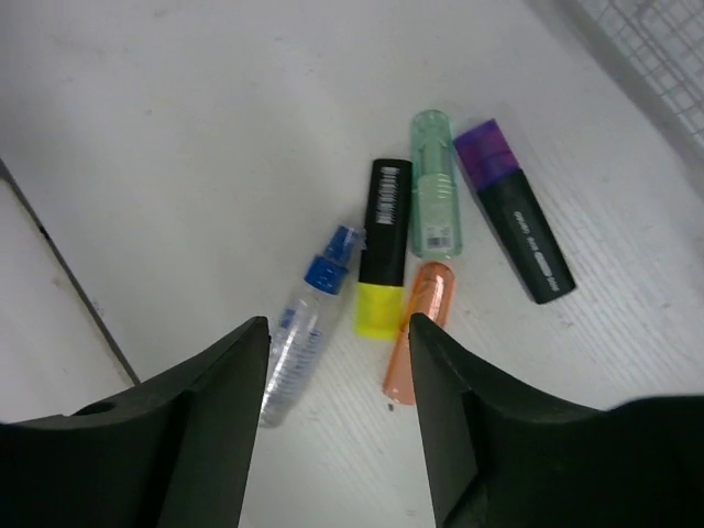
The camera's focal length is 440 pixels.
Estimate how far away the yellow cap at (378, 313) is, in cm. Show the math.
Actual size ≈ 3.1 cm
Endpoints: (377, 338), (381, 285)
Apparent size = sqrt((381 - 377)^2 + (338 - 285)^2) = 53 px
Depth = focal length * actual size / apparent size = 440 * 3.1 / 53 = 25.7 cm
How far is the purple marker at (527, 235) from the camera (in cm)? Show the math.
Actual size ≈ 10.3 cm
Endpoints: (470, 131), (560, 296)
Apparent size = sqrt((560 - 470)^2 + (296 - 131)^2) = 188 px
Depth = focal length * actual size / apparent size = 440 * 10.3 / 188 = 24.1 cm
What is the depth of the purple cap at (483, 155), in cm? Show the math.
Actual size ≈ 3.2 cm
Endpoints: (470, 130), (497, 180)
Apparent size = sqrt((497 - 470)^2 + (180 - 130)^2) = 57 px
Depth = focal length * actual size / apparent size = 440 * 3.2 / 57 = 24.7 cm
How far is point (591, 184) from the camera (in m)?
0.24
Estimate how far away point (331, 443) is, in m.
0.28
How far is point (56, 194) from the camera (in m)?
0.31
